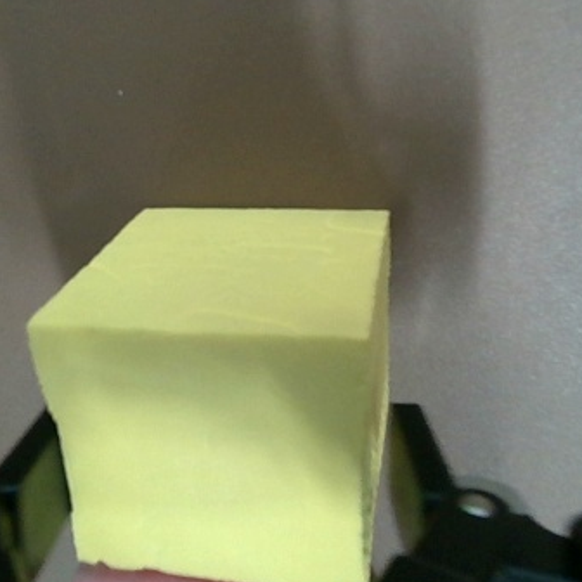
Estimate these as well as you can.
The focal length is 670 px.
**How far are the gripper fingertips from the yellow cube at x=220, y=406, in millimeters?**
52 millimeters

